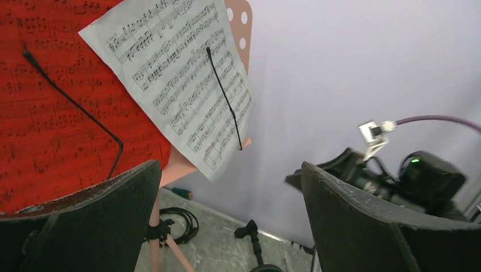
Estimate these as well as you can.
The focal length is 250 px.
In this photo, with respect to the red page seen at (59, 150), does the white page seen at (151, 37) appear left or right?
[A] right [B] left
A
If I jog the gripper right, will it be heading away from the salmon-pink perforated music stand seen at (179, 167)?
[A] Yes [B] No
A
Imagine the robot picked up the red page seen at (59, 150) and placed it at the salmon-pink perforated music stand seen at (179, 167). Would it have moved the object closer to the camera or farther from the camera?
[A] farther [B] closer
A
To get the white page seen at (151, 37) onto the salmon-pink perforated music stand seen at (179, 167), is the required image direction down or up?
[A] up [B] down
B
